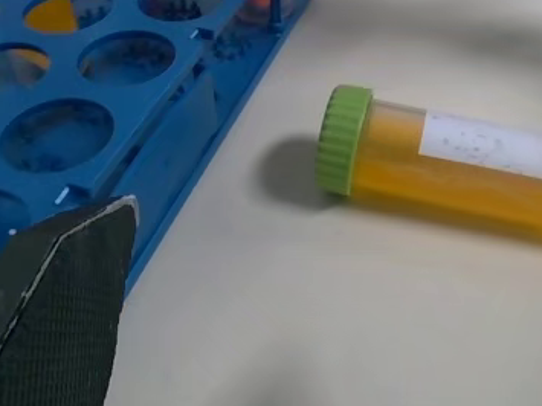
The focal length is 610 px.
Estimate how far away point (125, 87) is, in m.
0.171
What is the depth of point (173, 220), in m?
0.188
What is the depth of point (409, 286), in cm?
17.0
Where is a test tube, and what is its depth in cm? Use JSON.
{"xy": [387, 154], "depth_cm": 18.5}
